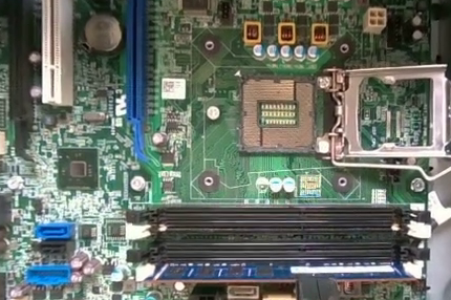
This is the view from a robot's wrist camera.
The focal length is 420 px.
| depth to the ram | 0.219 meters |
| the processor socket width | 0.040 meters |
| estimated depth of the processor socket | 0.232 meters |
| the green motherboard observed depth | 0.231 meters |
